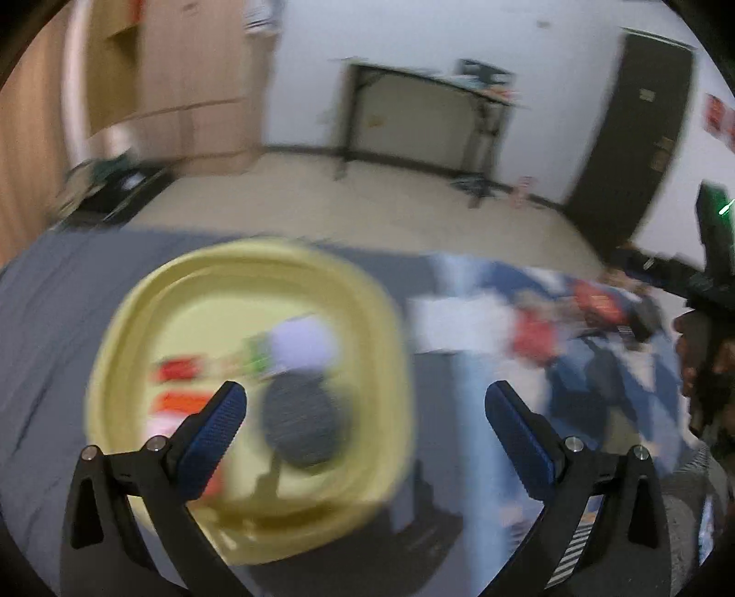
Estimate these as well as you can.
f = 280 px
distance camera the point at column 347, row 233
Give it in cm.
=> 109.8
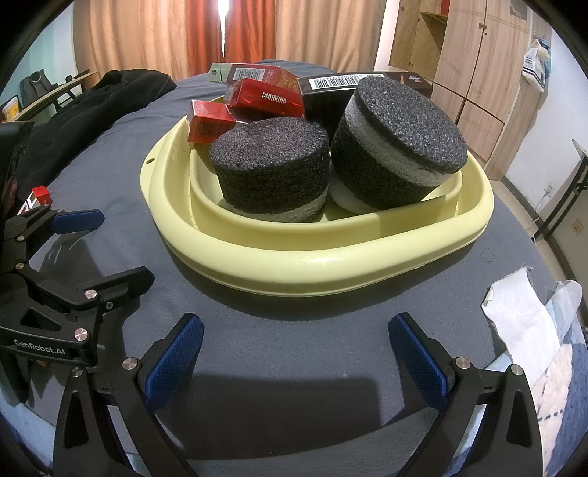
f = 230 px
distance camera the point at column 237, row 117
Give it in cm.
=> 15.6
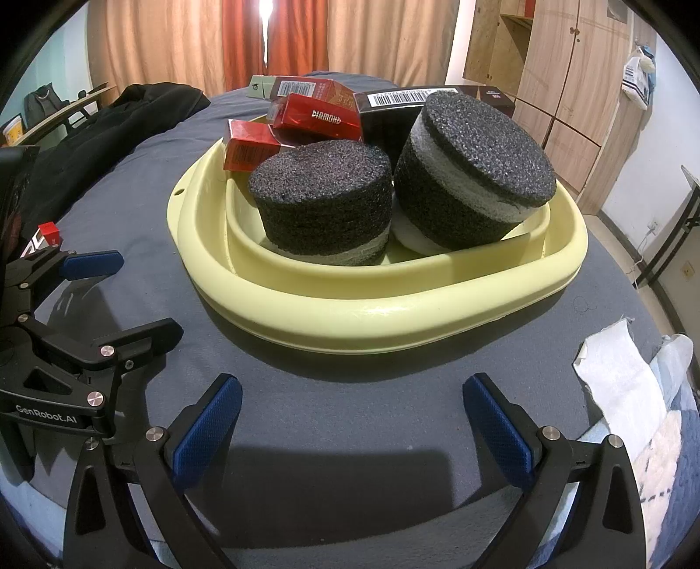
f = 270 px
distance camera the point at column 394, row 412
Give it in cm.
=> 10.3
